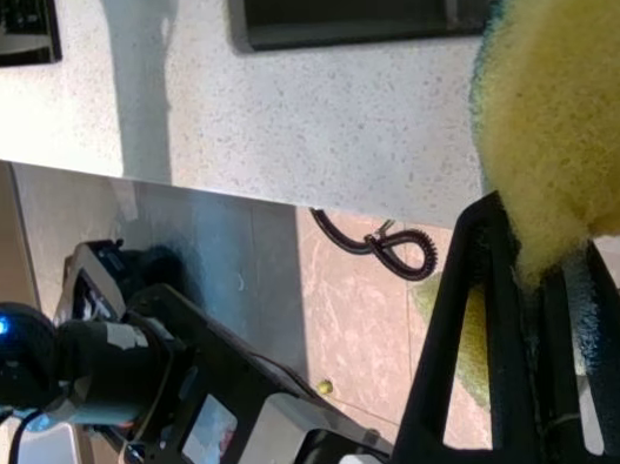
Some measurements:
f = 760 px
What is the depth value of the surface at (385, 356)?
Roughly 1.89 m

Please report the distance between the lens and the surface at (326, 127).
Roughly 0.48 m

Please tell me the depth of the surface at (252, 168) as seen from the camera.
Roughly 0.55 m

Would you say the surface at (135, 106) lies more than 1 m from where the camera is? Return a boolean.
False

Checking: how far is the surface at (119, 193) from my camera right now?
Roughly 2.91 m

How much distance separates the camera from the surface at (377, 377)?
Roughly 1.93 m

